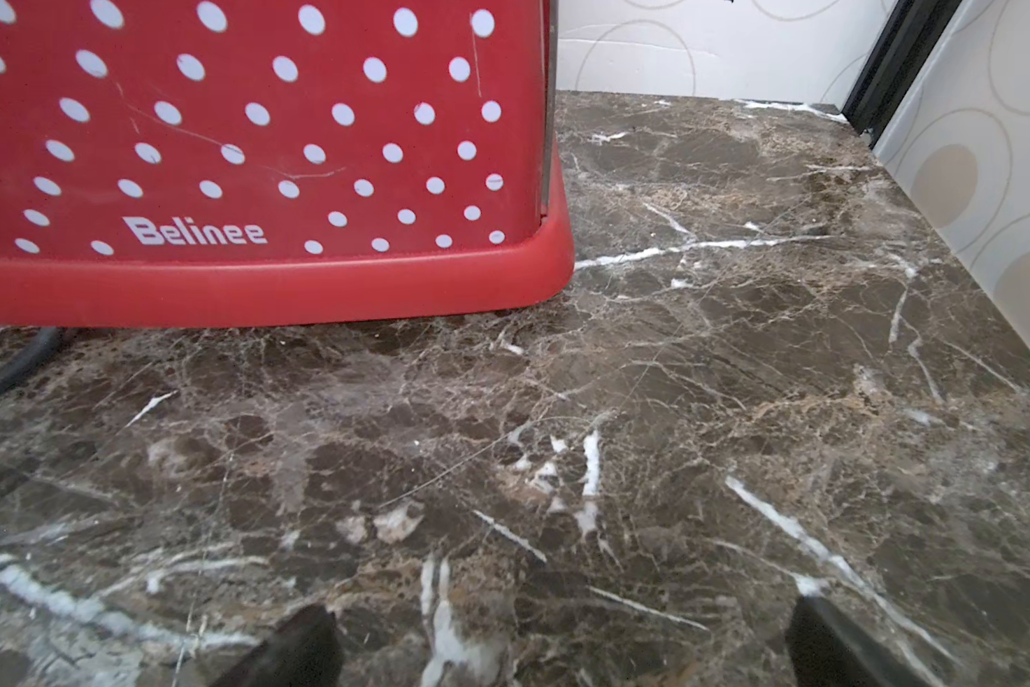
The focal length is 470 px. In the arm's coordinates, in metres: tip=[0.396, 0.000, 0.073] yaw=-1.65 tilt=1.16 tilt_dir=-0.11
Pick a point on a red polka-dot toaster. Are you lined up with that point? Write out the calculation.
Red polka-dot toaster: at (205, 131)
Going straight down, the gripper lands at: (553, 676)
Offset right in the picture ≈ -0.112 m
Offset up in the picture ≈ 0.115 m
Picture right, in the arm's axes = (cos(yaw), sin(yaw)) = (cos(-1.65), sin(-1.65)) = (-0.079, -0.997)
Picture up, in the arm's axes = (-sin(yaw), cos(yaw)) = (0.997, -0.079)
Move = offset right × picture right + offset up × picture up = -0.112 × (-0.079, -0.997) + 0.115 × (0.997, -0.079) = (0.124, 0.103) m
Target = tip + move = (0.396, 0.000) + (0.124, 0.103) = (0.520, 0.103) m
Distance to move = √(0.124² + 0.103²) = 0.161 m
Lined up (within 0.02 m)? 0.161 ≥ 0.02, so no
